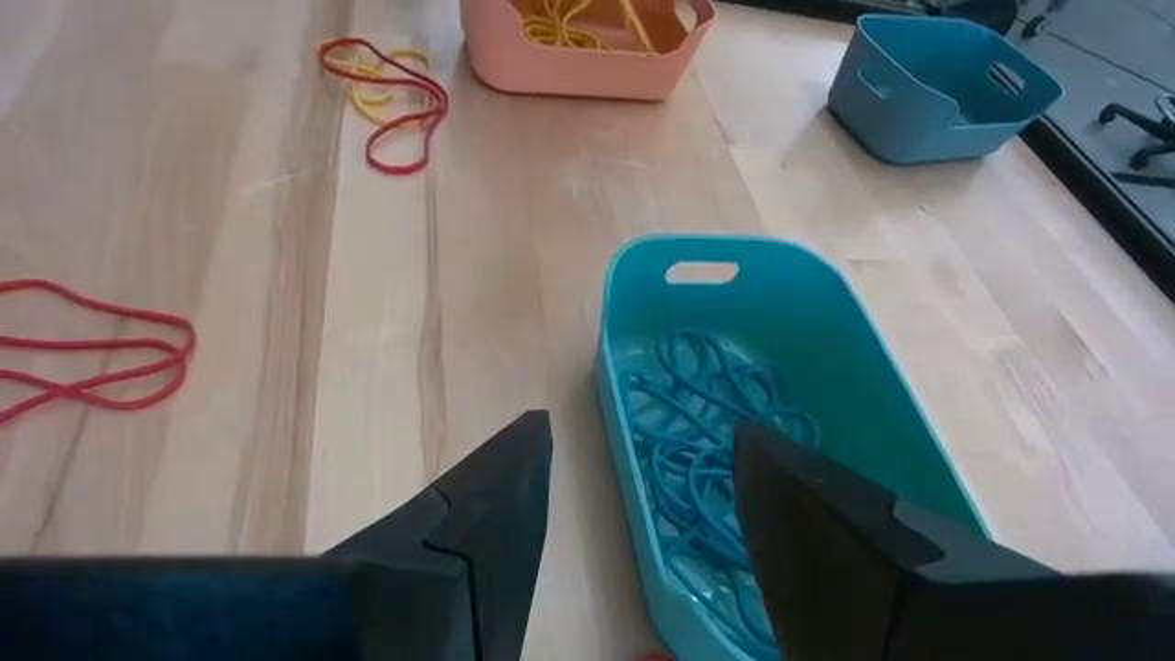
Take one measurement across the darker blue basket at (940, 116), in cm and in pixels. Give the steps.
Real span ≈ 16.6 cm
Opposite edges: (833, 86), (1062, 95)
Span in the image = √((1062 − 833)² + (95 − 86)²) = 229 px
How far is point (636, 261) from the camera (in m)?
0.23
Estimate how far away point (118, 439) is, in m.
0.20
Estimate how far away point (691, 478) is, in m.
0.23
